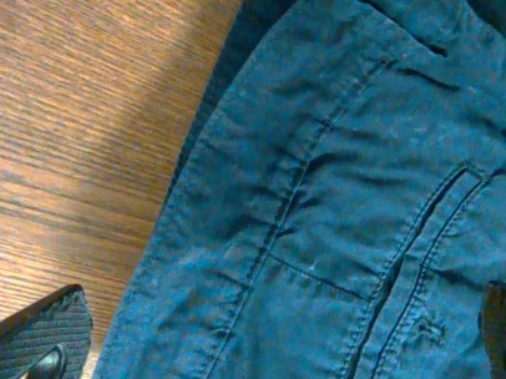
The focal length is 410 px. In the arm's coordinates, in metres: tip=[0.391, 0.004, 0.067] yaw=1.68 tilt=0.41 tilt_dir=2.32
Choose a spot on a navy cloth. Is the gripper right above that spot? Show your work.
Navy cloth: pixel (431, 153)
Spot straight below the gripper: (224, 205)
Offset right in the picture ≈ 0.098 m
Offset up in the picture ≈ 0.017 m
Picture right, in the arm's axes = (cos(yaw), sin(yaw)) = (cos(1.68), sin(1.68)) = (-0.109, 0.994)
Picture up, in the arm's axes = (-sin(yaw), cos(yaw)) = (-0.994, -0.109)
Move = offset right × picture right + offset up × picture up = 0.098 × (-0.109, 0.994) + 0.017 × (-0.994, -0.109) = (-0.028, 0.096) m
Goal = tip + move = (0.391, 0.004) + (-0.028, 0.096) = (0.363, 0.100) m
Distance to move = √((-0.028)² + 0.096²) = 0.100 m
Lined up (within 0.02 m)? 0.100 ≥ 0.02, so no
